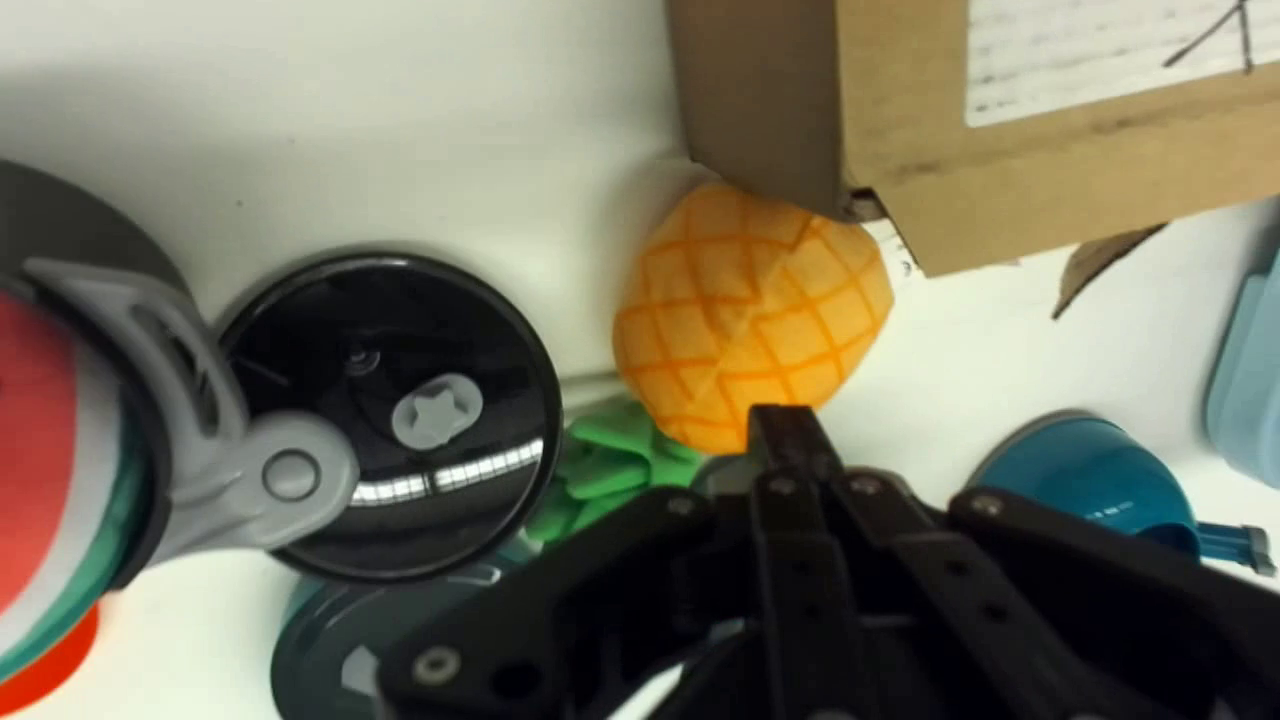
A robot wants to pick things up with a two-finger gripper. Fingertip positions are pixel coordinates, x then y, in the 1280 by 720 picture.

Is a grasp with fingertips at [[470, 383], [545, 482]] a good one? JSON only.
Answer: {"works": false, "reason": "finger_hits_object"}

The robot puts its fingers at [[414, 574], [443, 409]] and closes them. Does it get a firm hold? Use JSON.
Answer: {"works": false, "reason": "finger_hits_object"}

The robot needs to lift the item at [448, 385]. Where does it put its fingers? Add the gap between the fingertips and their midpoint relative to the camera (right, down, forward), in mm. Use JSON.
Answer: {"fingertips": [[413, 492], [457, 323]], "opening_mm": 61, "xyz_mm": [-71, 16, 250]}

